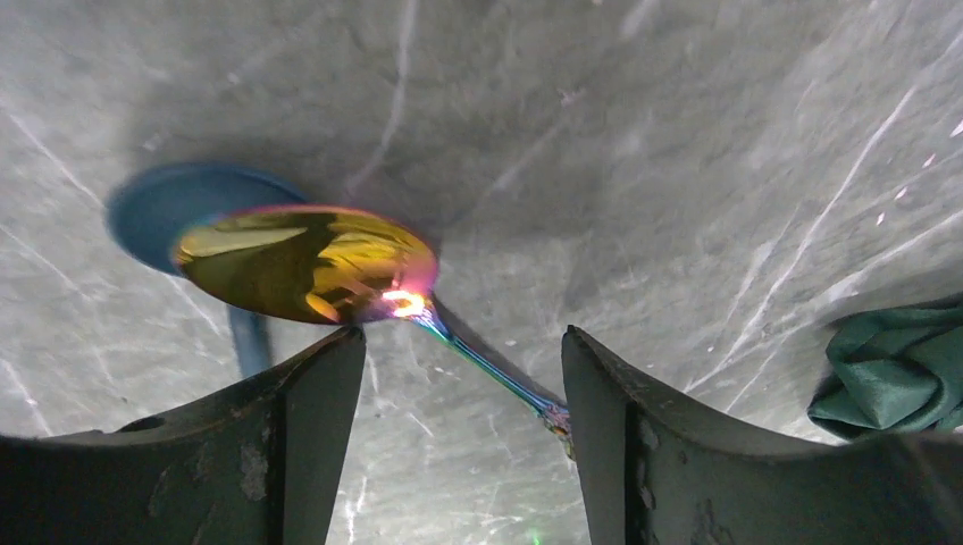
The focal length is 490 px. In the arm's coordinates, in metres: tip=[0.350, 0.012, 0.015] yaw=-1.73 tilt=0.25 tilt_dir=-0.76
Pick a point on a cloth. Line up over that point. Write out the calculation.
Cloth: at (894, 351)
Spot straight below the gripper: (458, 321)
Offset right in the picture: about 0.151 m
Offset up in the picture: about -0.017 m
Picture right, in the arm's axes = (cos(yaw), sin(yaw)) = (cos(-1.73), sin(-1.73)) = (-0.159, -0.987)
Picture up, in the arm's axes = (-sin(yaw), cos(yaw)) = (0.987, -0.159)
Move = offset right * picture right + offset up * picture up = 0.151 * (-0.159, -0.987) + (-0.017) * (0.987, -0.159) = (-0.041, -0.146) m
New position = tip + move = (0.350, 0.012) + (-0.041, -0.146) = (0.309, -0.134) m
Distance to move = sqrt((-0.041)^2 + (-0.146)^2) = 0.152 m
Lined up already (within 0.02 m)? 0.152 >= 0.02, so no
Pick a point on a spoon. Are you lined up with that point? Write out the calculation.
Spoon: at (312, 263)
Spot straight below the gripper: (458, 321)
Offset right in the picture: about -0.032 m
Offset up in the picture: about 0.044 m
Picture right, in the arm's axes = (cos(yaw), sin(yaw)) = (cos(-1.73), sin(-1.73)) = (-0.159, -0.987)
Picture up, in the arm's axes = (-sin(yaw), cos(yaw)) = (0.987, -0.159)
Move = offset right * picture right + offset up * picture up = -0.032 * (-0.159, -0.987) + 0.044 * (0.987, -0.159) = (0.049, 0.025) m
New position = tip + move = (0.350, 0.012) + (0.049, 0.025) = (0.399, 0.037) m
Distance to move = sqrt(0.049^2 + 0.025^2) = 0.055 m
Lined up (within 0.02 m)? 0.055 >= 0.02, so no
